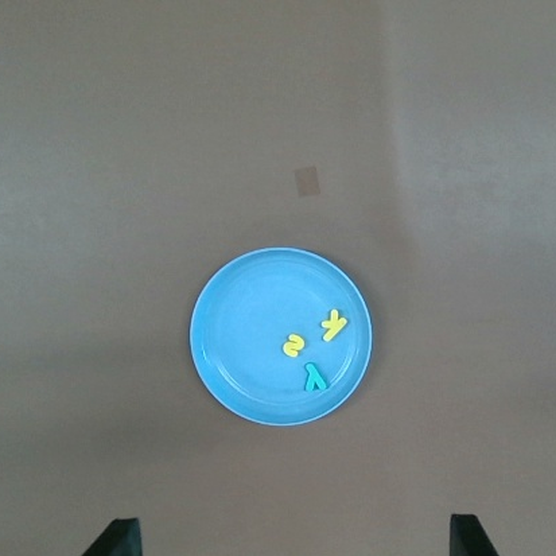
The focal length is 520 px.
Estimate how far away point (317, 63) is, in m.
0.551
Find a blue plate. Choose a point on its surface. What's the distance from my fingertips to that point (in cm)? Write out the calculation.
Where the fingertips would meet: pixel (298, 526), depth ≈ 16.4 cm
Blue plate: pixel (240, 330), depth ≈ 58.7 cm
Ahead = object depth − fingertip depth = 58.7 − 16.4 = 42.3 cm
Right of the fingertips ≈ -9.2 cm
Down from the fingertips ≈ -6.1 cm
Straight-line distance = √(ahead² + right² + down²) = √(42.3² + (-9.2)² + (-6.1)²) = 43.7 cm
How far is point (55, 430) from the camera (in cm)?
60.5
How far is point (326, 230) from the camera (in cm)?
57.9
